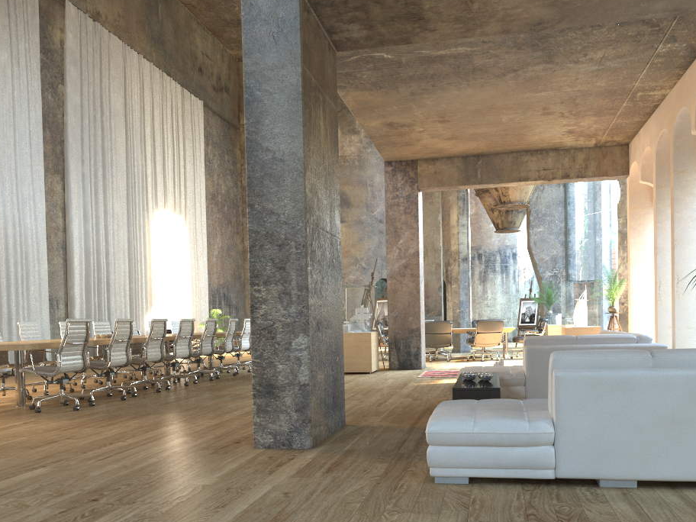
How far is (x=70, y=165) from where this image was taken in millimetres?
16360

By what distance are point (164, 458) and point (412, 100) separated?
20.6ft

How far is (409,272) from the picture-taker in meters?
12.4

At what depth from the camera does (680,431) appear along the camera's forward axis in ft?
11.0

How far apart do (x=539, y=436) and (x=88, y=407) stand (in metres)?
5.84

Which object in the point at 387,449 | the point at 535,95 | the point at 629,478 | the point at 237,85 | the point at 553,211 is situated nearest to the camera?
the point at 629,478

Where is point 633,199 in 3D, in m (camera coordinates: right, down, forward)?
(4.94, -1.05, 11.75)

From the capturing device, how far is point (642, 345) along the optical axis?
255 inches

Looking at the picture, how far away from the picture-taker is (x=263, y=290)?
16.0 ft

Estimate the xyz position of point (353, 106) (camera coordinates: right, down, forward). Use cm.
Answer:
(8, -209, 948)

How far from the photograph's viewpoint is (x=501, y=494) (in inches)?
131

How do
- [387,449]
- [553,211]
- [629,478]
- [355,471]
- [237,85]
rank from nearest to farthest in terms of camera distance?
[629,478], [355,471], [387,449], [553,211], [237,85]

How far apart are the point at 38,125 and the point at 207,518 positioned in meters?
14.4

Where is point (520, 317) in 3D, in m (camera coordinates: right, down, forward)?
(5.48, 1.78, 21.10)

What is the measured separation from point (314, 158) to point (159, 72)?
17599 mm

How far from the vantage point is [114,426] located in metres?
6.04

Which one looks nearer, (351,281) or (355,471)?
(355,471)

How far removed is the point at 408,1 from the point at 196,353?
7482 mm

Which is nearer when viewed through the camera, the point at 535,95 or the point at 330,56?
the point at 330,56

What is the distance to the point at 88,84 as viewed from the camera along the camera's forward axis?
56.9 feet

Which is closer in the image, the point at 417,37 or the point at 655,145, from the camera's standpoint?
the point at 417,37

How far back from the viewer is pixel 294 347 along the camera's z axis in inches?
189

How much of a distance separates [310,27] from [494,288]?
824 inches
